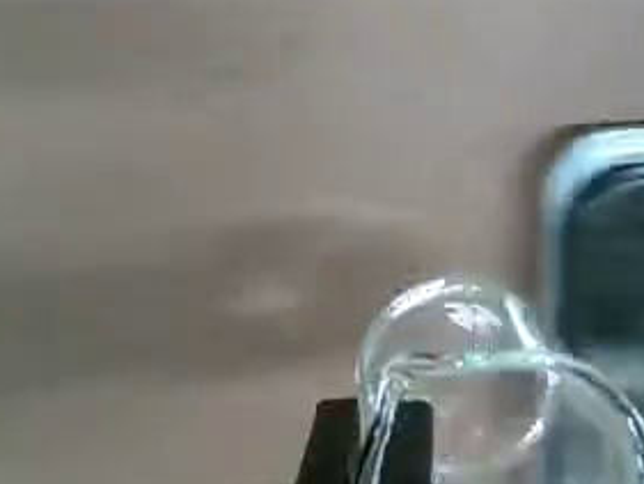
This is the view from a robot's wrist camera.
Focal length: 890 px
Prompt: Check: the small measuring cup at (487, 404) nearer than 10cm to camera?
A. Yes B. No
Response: B

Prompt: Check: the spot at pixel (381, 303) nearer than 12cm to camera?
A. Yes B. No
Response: B

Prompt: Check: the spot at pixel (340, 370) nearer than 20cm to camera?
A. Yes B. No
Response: B

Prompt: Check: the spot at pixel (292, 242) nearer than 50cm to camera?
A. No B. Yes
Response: B

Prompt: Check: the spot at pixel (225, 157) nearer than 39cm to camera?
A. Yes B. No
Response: A

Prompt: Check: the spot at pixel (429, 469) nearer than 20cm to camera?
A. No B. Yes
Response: B

